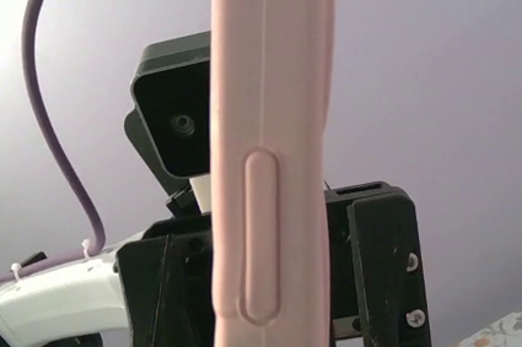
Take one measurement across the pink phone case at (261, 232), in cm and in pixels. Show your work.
Actual size ~ 1.2 cm
Endpoints: (213, 232), (326, 234)
Size in pixels = sqrt((326 - 213)**2 + (234 - 232)**2) = 113 px
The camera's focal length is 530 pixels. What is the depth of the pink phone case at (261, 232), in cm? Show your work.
Depth = focal length * actual size / size in pixels = 530 * 1.2 / 113 = 5.6 cm
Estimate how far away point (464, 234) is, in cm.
80.8
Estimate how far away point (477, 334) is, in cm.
79.2
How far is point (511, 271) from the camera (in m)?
0.828
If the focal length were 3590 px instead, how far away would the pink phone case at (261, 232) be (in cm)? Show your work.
Depth = focal length * actual size / size in pixels = 3590 * 1.2 / 113 = 38.1 cm
